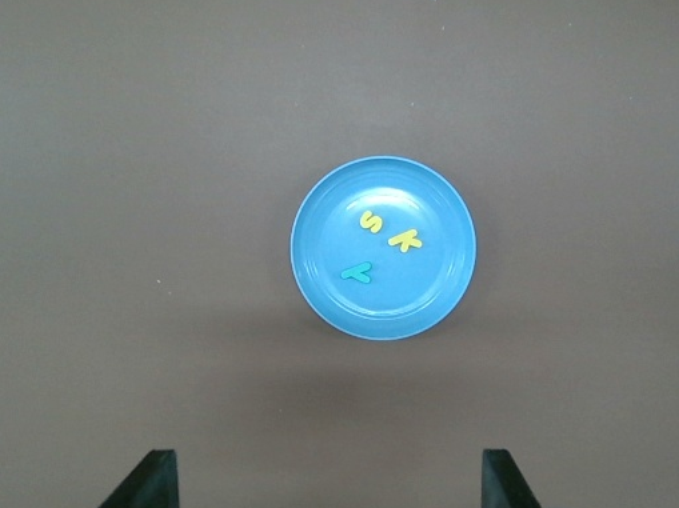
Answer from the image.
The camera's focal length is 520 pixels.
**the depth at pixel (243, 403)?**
23.7 in

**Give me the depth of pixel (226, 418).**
23.8 in

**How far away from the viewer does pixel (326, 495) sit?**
24.0 in

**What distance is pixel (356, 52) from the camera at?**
21.9 in

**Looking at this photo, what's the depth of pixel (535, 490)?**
23.4 in

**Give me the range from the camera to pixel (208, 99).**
22.4 in

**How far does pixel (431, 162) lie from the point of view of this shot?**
22.2 in

